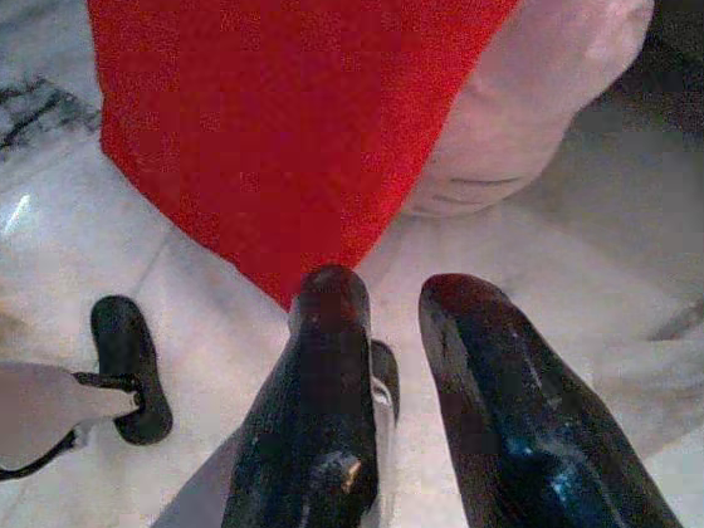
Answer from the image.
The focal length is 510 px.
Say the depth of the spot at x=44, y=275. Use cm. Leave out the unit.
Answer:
66.0
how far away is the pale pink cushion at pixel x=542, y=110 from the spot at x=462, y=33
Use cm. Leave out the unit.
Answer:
14.3
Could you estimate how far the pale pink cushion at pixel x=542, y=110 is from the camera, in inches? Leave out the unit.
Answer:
15.7
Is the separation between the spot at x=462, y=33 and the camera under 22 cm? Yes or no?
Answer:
no
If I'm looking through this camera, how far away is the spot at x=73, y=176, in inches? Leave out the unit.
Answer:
26.3
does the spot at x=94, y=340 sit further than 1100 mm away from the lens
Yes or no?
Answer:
no
